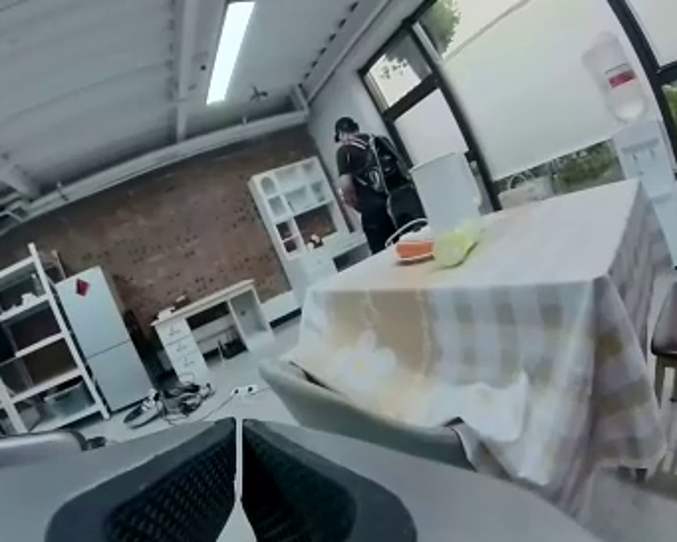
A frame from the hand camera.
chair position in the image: [370, 423]
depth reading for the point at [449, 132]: 10.2 ft
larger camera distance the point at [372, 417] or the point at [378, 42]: The point at [378, 42]
